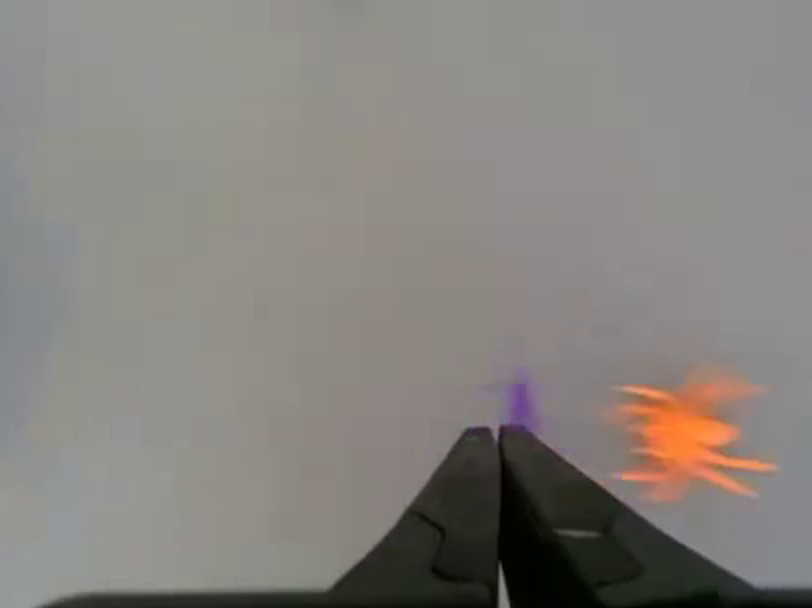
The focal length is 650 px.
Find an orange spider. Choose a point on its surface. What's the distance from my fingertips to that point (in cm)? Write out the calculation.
Where the fingertips would meet: at (492, 465), depth: about 10.9 cm
Orange spider: at (689, 435), depth: about 14.8 cm
Ahead = object depth - fingertip depth = 14.8 - 10.9 = 3.9 cm
Right of the fingertips: about 4.9 cm
Down from the fingertips: about 0.0 cm
Distance = sqrt(ahead^2 + right^2 + down^2) = sqrt(3.9^2 + 4.9^2 + 0.0^2) = 6.3 cm
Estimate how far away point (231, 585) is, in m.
0.172
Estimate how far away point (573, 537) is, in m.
0.069
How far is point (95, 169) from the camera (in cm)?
18.2
